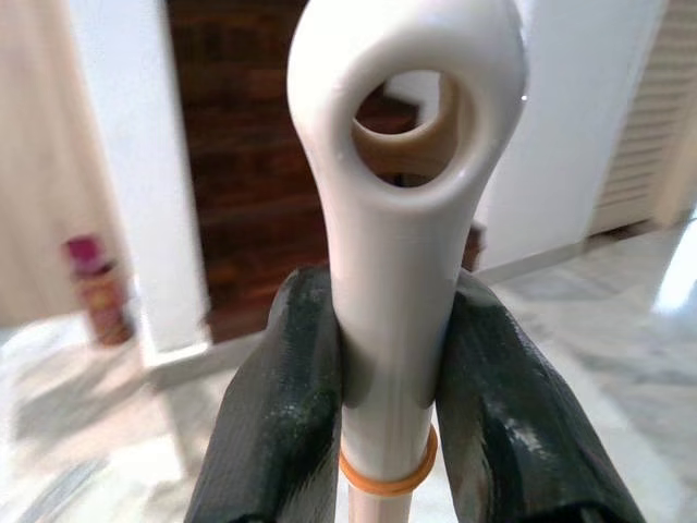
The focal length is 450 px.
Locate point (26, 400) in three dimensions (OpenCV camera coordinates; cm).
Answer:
(-77.2, 32.7, 103.1)

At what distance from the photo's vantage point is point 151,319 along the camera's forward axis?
98.7 centimetres

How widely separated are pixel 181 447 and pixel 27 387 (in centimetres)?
45.2

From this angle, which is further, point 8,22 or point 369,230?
point 8,22

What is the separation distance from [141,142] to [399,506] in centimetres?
87.2

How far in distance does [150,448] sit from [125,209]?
1.644 feet

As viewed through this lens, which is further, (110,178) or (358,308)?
(110,178)

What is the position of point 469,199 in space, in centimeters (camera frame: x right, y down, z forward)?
(1.6, -0.8, 6.2)

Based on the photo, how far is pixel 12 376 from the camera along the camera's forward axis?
109.7 cm

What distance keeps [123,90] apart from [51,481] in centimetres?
76.1

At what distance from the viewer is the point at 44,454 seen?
0.912 m

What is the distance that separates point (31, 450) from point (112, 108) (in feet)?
2.364

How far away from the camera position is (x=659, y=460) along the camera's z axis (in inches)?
37.39

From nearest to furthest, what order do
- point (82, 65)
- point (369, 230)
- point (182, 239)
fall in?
point (369, 230), point (82, 65), point (182, 239)

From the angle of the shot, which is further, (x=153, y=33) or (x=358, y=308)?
(x=153, y=33)

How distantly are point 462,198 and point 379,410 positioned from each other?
45mm

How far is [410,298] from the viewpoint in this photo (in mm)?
67

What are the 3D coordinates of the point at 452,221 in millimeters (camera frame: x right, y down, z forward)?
(13, -5, 61)

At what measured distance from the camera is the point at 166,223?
0.906m

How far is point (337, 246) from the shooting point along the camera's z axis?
0.067 meters

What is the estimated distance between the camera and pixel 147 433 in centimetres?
96.3

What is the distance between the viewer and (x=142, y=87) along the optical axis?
802 millimetres

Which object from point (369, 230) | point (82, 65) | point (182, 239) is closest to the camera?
point (369, 230)
